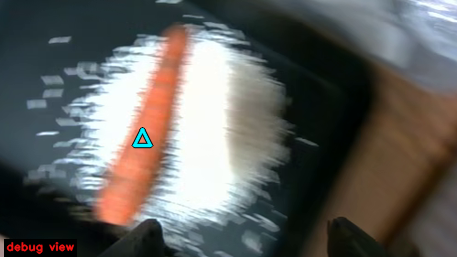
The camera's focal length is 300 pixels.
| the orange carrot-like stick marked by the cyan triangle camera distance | 18.1 centimetres |
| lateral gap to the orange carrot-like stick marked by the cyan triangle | 6.2 centimetres to the left |
